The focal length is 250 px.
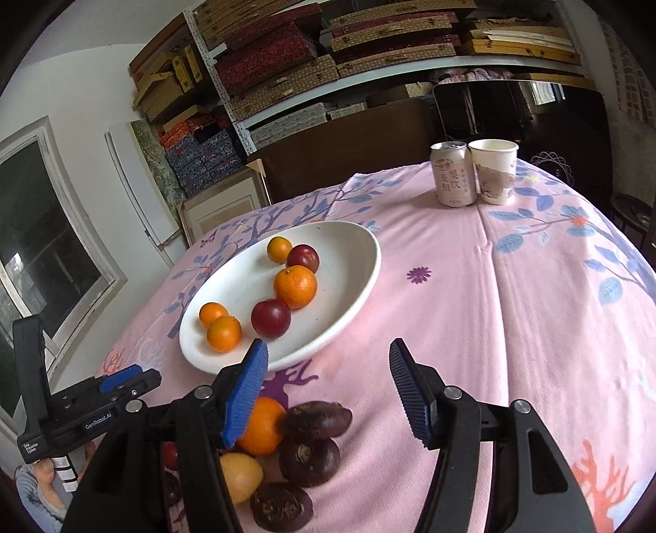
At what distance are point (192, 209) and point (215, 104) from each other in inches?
32.25

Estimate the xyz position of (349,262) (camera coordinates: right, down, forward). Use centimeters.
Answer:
(2.3, -2.0, 29.4)

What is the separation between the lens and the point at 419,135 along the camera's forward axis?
89.5 cm

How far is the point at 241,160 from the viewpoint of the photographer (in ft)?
4.007

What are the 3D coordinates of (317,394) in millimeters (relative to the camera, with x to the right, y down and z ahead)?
(-10, 92, 187)

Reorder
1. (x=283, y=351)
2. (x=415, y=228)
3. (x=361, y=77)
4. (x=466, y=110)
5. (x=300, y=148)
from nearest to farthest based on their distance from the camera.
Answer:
(x=283, y=351) < (x=415, y=228) < (x=466, y=110) < (x=361, y=77) < (x=300, y=148)

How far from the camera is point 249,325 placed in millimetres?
276

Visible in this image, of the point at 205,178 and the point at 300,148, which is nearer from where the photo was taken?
the point at 300,148

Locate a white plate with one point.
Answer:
(361, 262)

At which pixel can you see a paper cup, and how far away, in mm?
(494,170), 258 mm

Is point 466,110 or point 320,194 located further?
point 466,110

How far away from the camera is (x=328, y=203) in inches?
19.03

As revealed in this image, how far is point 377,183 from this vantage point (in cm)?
48.6

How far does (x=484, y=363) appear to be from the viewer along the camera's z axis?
0.494ft

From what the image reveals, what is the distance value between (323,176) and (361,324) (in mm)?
1022

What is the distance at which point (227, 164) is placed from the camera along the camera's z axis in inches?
49.08

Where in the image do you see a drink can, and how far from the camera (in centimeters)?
(453, 174), 29.5 centimeters

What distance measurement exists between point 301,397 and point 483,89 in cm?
264.4

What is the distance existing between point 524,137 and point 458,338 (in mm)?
2535

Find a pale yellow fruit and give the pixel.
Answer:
(242,475)

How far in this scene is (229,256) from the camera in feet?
1.533
